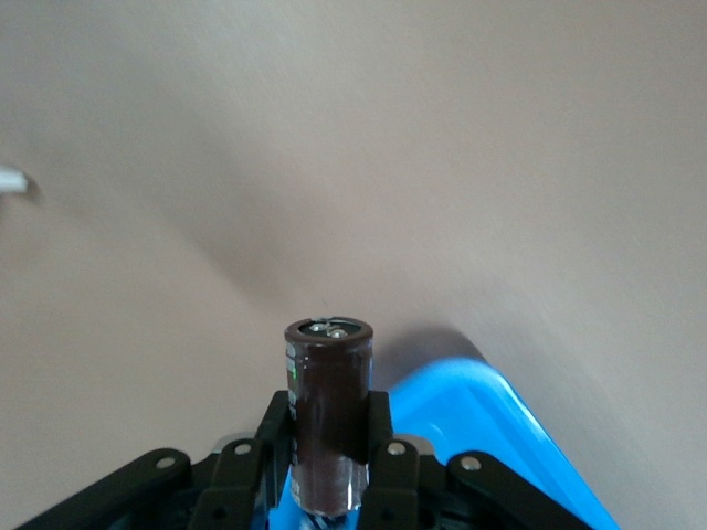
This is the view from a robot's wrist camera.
Input: Say how far the point at (591, 51) is from the point at (113, 230). Answer in cm.
Output: ~29.7 cm
Input: Say how far the point at (499, 275) is from the point at (445, 403). Answer in cm.
Output: ~9.0 cm
Input: Say how far the point at (495, 295) is from the point at (19, 109). Answer in cm.
Output: ~30.2 cm
Input: Compute the depth of the point at (19, 109) in camera coordinates. Answer in cm.
Output: ~24.6 cm
Input: How much more depth does the point at (445, 403) have than the point at (591, 51), in cm?
Output: ~4.2 cm
Input: The point at (495, 295) — depth, in cm?
Output: ~26.6 cm
Input: What's the distance to the point at (113, 230) from the camera position, in cm?
Output: ~25.9 cm
Input: How much distance separates the camera from the point at (46, 451), in cm?
Output: ~29.2 cm
